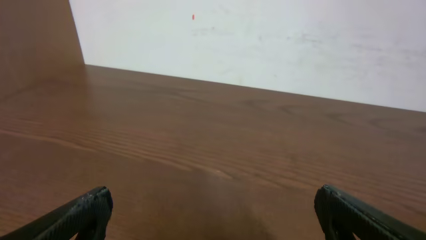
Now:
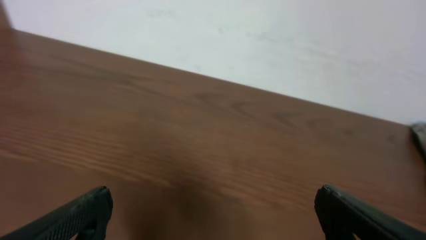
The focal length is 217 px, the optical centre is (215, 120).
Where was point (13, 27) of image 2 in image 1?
[84, 62]
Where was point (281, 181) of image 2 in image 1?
[351, 174]
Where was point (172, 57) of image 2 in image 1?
[215, 72]
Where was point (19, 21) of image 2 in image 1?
[88, 57]
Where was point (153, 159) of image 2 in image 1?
[204, 152]
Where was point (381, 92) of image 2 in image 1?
out of view
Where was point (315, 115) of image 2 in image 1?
[375, 115]
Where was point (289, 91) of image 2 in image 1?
[339, 94]
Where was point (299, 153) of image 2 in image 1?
[366, 149]
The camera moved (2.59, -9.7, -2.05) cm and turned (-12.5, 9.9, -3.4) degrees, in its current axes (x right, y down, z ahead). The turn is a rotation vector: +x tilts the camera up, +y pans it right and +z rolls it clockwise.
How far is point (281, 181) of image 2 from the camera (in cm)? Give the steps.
Same point in image 1: (351, 174)
Lens distortion: small
Corrected for the turn = (351, 174) rotated by (12.5, -9.9, 3.4) degrees = (299, 129)
Shift in y = 129 - 181 = -52 px
Pixels from centre = 129 - 120 = 9 px
Depth = (focal length * move down - pixels from centre * move ahead) / shift = (217 * (-9.7) - 9 * (-2.05)) / (-52) = (-2104.9 - (-18.45)) / (-52) = -2086.45 / (-52) = 40.1 cm
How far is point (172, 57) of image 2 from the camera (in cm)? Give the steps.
Same point in image 1: (215, 72)
Lens distortion: small
Corrected for the turn = (215, 72) rotated by (12.5, -9.9, 3.4) degrees = (180, 17)
Shift in y = 17 - 57 = -40 px
Pixels from centre = 17 - 120 = -103 px
Depth = (focal length * move down - pixels from centre * move ahead) / shift = (217 * (-9.7) - (-103) * (-2.05)) / (-40) = (-2104.9 - 211.15) / (-40) = -2316.05 / (-40) = 57.9 cm
